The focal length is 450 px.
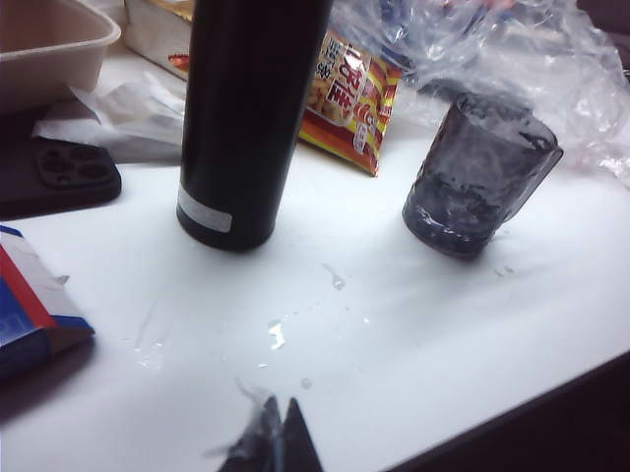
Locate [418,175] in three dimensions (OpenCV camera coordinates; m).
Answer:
(0.073, -0.047, 0.343)

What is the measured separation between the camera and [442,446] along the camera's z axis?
22.4 centimetres

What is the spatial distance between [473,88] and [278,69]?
43.2 centimetres

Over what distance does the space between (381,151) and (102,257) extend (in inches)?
10.96

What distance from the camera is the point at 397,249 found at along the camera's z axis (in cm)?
33.2

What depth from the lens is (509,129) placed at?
34.4 cm

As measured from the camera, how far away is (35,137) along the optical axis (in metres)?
0.295

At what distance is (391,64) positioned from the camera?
1.528 ft

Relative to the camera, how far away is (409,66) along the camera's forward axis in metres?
0.474

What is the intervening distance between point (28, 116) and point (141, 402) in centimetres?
22.7

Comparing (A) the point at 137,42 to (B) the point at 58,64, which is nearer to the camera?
(B) the point at 58,64

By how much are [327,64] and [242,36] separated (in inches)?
8.21

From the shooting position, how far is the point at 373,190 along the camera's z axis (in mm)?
383

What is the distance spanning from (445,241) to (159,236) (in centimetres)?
20.3

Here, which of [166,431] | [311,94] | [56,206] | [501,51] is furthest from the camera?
[501,51]

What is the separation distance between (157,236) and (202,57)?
0.114m

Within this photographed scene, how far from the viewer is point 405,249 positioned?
33.4cm

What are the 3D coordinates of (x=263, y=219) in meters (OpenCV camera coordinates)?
(-0.038, -0.011, 0.280)

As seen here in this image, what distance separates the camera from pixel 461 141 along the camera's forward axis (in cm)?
29.9

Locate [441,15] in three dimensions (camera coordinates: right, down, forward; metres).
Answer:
(0.120, -0.225, 0.455)

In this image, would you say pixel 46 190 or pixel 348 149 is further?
pixel 348 149

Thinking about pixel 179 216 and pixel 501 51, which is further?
pixel 501 51

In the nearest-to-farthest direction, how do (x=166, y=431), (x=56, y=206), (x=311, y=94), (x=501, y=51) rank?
(x=166, y=431)
(x=56, y=206)
(x=311, y=94)
(x=501, y=51)
